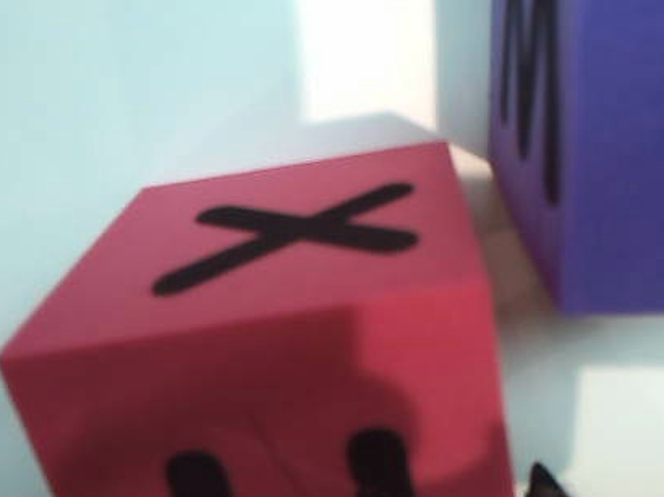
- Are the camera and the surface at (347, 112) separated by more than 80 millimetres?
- Yes
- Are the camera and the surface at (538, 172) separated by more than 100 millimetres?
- No
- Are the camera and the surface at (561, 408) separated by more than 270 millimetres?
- No
